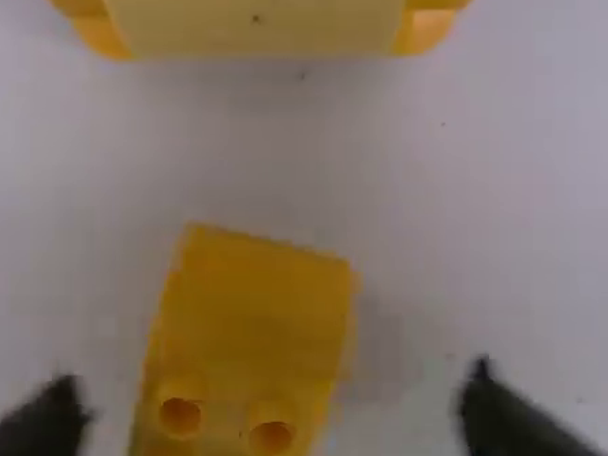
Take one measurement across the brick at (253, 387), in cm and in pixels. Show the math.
Actual size ≈ 3.2 cm
Endpoints: (145, 360), (328, 406)
Size in pixels = √((328 − 145)² + (406 − 360)²) = 189 px
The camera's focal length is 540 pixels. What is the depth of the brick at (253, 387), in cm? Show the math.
Distance = focal length × actual size ÷ size in pixels = 540 × 3.2 ÷ 189 = 9.1 cm
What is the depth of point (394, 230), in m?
0.10
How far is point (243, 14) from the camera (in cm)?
6.2
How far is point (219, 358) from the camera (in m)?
0.09
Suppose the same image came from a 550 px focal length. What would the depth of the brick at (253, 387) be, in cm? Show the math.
Distance = focal length × actual size ÷ size in pixels = 550 × 3.2 ÷ 189 = 9.3 cm
